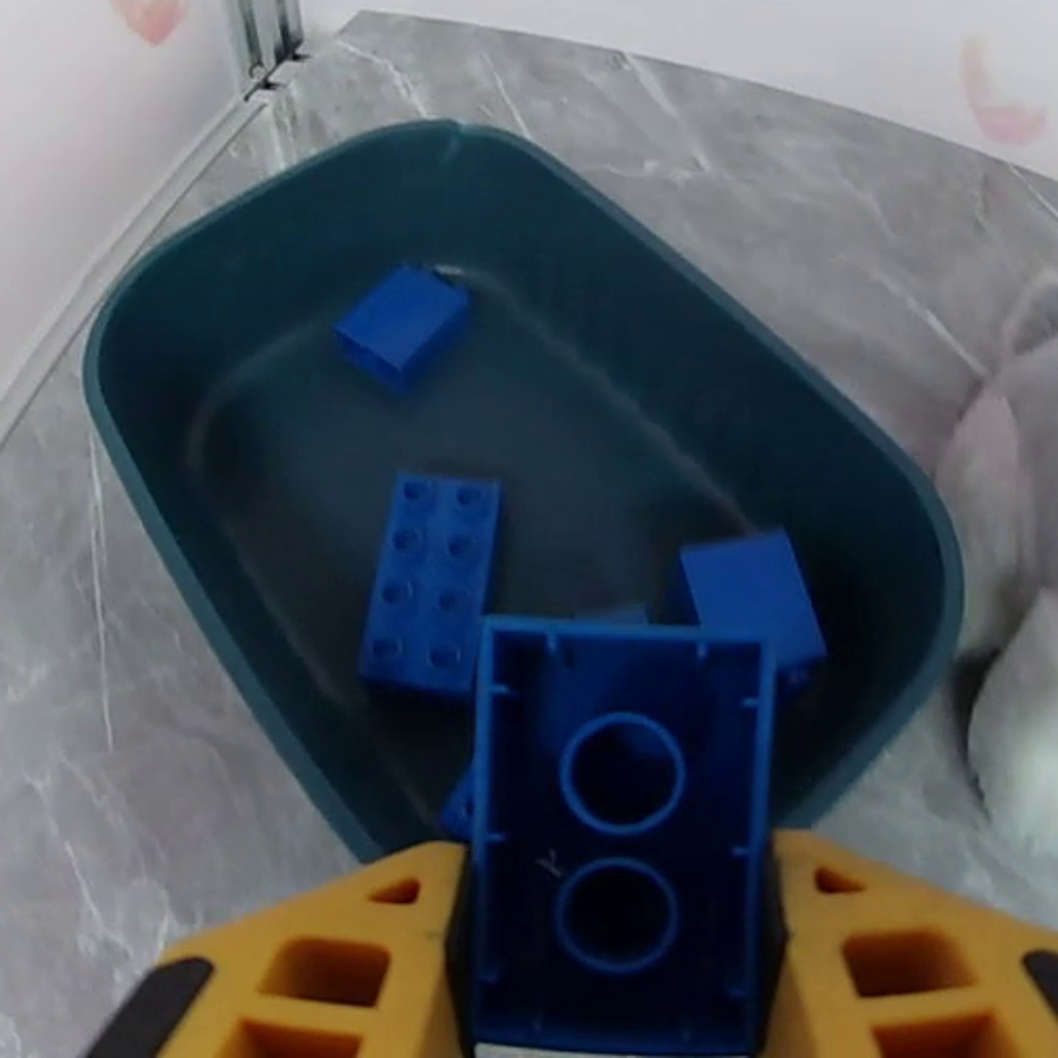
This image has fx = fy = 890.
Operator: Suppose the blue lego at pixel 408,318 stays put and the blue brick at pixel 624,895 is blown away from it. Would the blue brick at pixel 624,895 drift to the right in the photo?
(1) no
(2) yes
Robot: 2
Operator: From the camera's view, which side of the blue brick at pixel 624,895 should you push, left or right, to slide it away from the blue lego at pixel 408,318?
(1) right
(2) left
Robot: 2
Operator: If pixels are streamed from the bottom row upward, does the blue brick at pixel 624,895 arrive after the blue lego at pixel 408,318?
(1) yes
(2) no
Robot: 2
